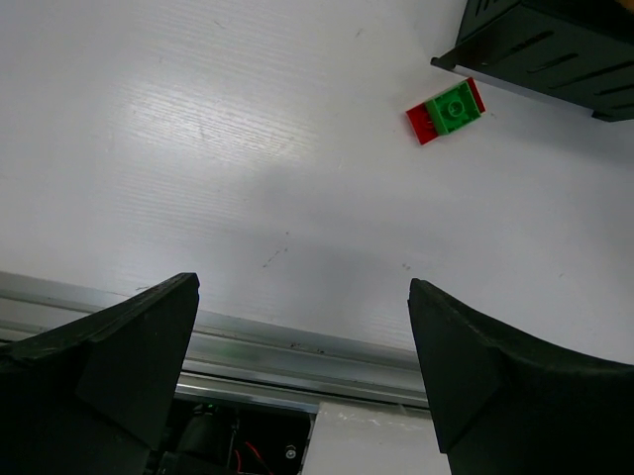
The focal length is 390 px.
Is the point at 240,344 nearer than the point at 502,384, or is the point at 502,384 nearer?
the point at 502,384

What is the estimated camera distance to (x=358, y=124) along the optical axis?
343 mm

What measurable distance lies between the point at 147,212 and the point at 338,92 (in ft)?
0.644

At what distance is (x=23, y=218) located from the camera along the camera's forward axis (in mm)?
328

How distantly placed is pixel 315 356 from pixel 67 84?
1.060ft

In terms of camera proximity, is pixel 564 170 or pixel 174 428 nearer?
pixel 174 428

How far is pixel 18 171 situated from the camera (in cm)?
32.1

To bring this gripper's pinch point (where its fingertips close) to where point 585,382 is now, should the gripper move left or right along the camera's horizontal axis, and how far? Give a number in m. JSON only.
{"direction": "right", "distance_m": 0.042}

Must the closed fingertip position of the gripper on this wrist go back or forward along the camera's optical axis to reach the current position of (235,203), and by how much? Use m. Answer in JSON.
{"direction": "forward", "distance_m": 0.195}

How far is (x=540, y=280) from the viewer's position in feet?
1.283

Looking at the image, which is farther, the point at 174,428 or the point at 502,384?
the point at 174,428

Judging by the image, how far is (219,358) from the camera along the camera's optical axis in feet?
1.236

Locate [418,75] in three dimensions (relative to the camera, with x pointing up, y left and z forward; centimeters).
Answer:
(14.6, -8.9, 34.1)

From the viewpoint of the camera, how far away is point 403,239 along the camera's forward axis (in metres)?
0.367

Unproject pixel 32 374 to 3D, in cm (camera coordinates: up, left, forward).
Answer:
(-2.2, 4.8, 6.4)

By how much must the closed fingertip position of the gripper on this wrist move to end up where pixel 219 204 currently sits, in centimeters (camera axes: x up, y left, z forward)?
(4.9, 8.0, 19.4)

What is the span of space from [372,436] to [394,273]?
17.1 centimetres

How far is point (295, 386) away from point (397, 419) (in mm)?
110

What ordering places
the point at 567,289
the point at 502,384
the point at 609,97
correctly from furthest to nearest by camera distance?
the point at 567,289 > the point at 609,97 > the point at 502,384

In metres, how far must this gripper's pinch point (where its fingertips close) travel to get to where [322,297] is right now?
0.223

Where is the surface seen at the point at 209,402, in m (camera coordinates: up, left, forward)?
(-0.154, 0.103, 0.369)

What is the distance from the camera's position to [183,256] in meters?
0.348

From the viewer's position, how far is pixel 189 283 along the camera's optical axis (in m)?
0.142

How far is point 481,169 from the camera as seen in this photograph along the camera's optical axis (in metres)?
0.363

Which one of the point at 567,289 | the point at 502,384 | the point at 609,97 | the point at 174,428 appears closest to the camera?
the point at 502,384

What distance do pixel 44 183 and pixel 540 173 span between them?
44.7 centimetres

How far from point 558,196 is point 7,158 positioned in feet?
1.626
